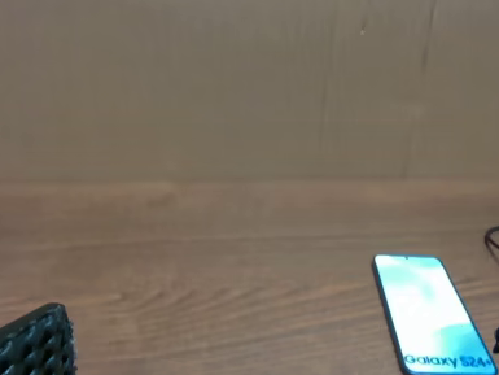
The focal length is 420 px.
- Is the phone @ (437, 339) leftwards compared to the claw?
(A) No
(B) Yes
- (A) No
- How much do I need to move up or down, in my own frame, to center the gripper on the phone @ (437, 339)?
(A) 21 cm down
(B) 21 cm up
- (A) 21 cm down
- Checking: how far is the phone @ (437, 339) from my camera right now?
(A) 20 cm
(B) 36 cm
- (B) 36 cm
